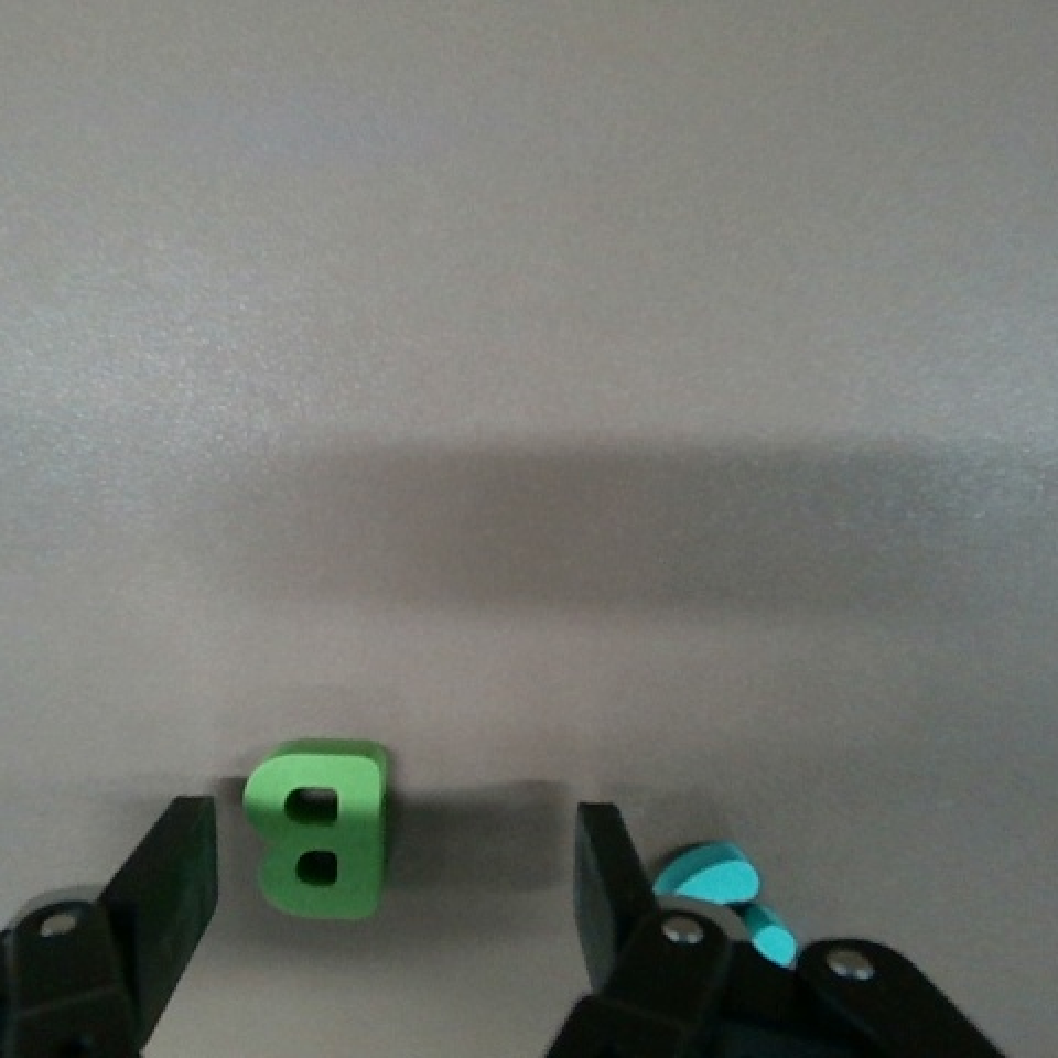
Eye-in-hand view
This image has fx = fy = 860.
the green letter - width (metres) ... 0.023
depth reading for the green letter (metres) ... 0.159
